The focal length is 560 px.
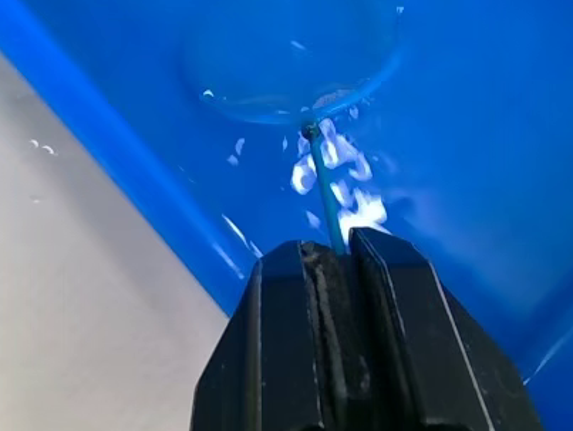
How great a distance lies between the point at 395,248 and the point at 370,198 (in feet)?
0.269

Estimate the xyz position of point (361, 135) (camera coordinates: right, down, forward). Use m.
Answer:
(0.021, -0.023, 0.159)

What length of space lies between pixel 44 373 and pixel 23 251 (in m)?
0.036

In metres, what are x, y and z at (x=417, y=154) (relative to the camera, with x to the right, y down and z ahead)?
(0.037, -0.017, 0.160)

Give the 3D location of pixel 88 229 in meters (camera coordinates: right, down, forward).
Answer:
(-0.059, 0.004, 0.167)

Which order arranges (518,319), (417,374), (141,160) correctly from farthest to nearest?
(518,319), (141,160), (417,374)

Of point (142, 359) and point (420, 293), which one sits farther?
point (142, 359)

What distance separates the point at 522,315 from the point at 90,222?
129 millimetres

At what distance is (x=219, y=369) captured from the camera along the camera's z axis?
62mm

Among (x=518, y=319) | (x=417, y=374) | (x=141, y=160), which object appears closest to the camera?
(x=417, y=374)

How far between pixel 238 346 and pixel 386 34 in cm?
12.6

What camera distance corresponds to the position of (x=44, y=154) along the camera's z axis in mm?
169

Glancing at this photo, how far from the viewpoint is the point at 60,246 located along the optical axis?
0.165 m

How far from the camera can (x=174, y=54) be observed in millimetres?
159

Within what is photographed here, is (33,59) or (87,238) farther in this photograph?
(87,238)

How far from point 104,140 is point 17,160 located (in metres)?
0.072

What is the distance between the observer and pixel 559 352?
15.3 cm

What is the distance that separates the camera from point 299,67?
0.524 ft

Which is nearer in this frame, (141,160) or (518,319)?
(141,160)

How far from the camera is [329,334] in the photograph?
6.8cm

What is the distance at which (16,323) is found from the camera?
15.8 cm

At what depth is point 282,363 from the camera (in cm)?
6.0

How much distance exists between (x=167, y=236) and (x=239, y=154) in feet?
0.181
